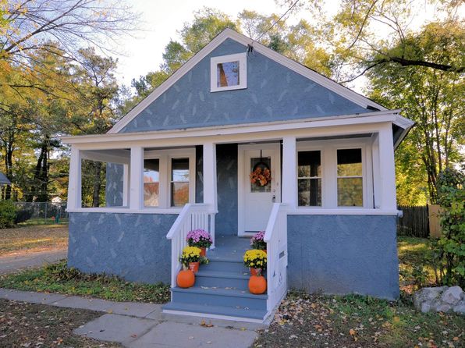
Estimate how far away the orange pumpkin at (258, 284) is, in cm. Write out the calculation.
Edges: (257, 275), (257, 294)
True span ≈ 26.9 cm
Span in pixels = 294 - 275 = 19 px
Focal length ≈ 330 px
Depth = focal length · true span / span in pixels = 330 · 26.9 / 19 = 467.2 cm
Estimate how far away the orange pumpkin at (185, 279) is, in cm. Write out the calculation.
Edges: (185, 268), (185, 288)
True span ≈ 30.5 cm
Span in pixels = 288 - 268 = 20 px
Depth = focal length · true span / span in pixels = 330 · 30.5 / 20 = 503.2 cm
